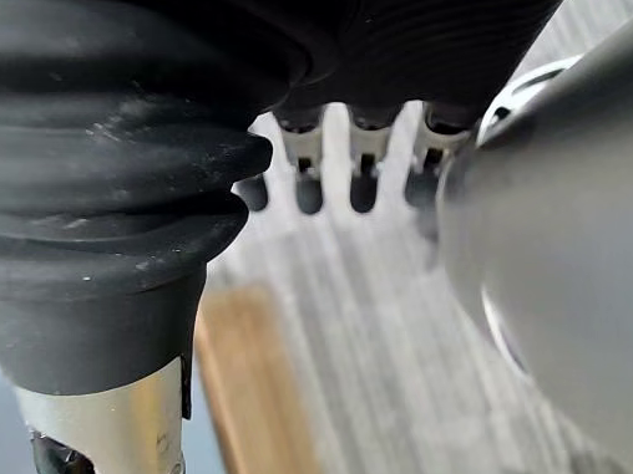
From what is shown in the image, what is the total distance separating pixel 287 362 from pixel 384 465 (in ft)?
0.80

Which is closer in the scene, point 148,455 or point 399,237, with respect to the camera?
point 148,455

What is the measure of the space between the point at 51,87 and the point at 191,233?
27mm

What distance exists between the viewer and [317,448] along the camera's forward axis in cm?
67.9

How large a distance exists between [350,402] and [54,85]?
69.3 cm

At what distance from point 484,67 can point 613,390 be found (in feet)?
0.30

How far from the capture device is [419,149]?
0.471ft

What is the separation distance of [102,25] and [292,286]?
64.7 centimetres

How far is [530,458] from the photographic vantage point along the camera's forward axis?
0.57m

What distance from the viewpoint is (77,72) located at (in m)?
0.04

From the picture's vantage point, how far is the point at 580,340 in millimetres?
109

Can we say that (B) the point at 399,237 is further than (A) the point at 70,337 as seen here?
Yes

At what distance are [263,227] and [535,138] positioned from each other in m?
0.59

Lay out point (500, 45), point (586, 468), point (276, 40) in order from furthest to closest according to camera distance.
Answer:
point (586, 468)
point (500, 45)
point (276, 40)

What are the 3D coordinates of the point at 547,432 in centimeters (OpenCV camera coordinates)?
(35.2, 29.8, 56.4)

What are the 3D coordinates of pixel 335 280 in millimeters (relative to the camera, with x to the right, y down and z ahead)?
(34, 76, 653)

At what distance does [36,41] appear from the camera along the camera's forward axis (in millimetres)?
39

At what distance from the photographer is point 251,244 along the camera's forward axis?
698 mm

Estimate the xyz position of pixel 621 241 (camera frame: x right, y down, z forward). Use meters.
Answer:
(0.073, 0.001, 0.090)

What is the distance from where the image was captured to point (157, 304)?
0.07 m

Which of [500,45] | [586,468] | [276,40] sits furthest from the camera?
[586,468]

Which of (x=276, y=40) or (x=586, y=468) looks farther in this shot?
(x=586, y=468)

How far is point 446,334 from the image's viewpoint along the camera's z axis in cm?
60.1
